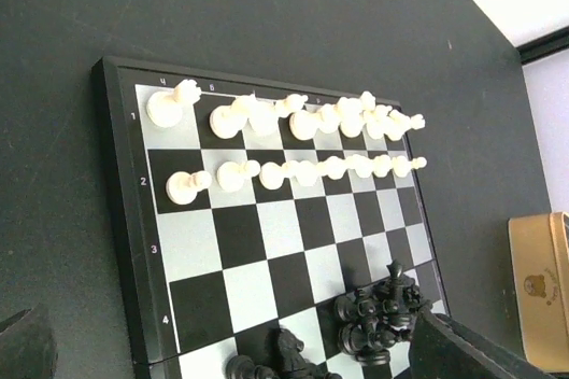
<question>The glossy checked board at (222, 269): still ahead of the fingertips after they advance 6.6 in in the direction they face? Return JSON.</question>
<answer>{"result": false}</answer>
